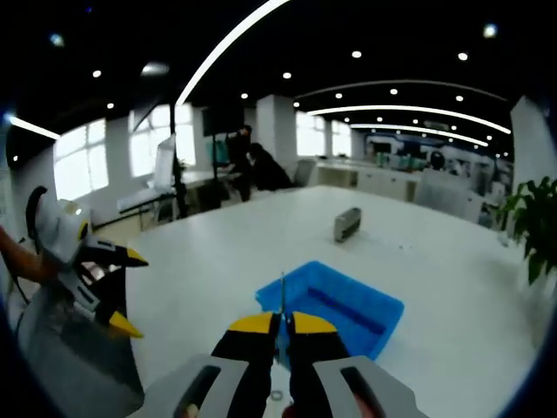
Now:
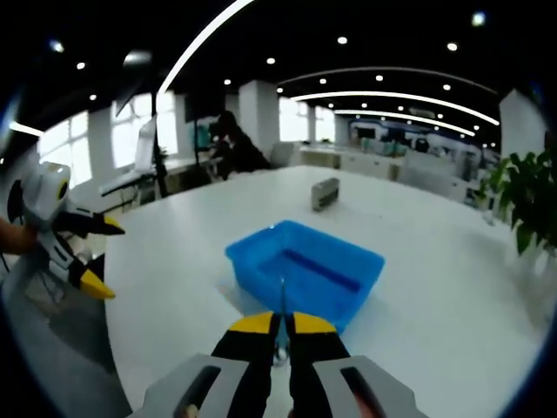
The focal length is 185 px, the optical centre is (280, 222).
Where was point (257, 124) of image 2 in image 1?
[274, 138]
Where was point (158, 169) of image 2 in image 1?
[178, 188]
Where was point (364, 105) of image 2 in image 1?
[379, 119]
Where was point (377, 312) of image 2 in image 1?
[394, 351]
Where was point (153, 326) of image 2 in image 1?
[182, 362]
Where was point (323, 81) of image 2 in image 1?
[339, 95]
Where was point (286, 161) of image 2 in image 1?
[306, 179]
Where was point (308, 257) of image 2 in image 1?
[333, 297]
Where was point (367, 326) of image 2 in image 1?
[384, 365]
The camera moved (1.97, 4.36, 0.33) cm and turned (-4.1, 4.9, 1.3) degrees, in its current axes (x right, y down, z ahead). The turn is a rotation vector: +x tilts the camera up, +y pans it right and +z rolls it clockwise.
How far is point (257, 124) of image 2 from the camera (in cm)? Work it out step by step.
In image 1: (274, 138)
Lens distortion: too large to triangulate
Estimated depth ≈ 340.3 cm
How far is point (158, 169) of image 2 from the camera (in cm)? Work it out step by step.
In image 1: (178, 188)
Lens distortion: too large to triangulate
Estimated depth ≈ 72.6 cm
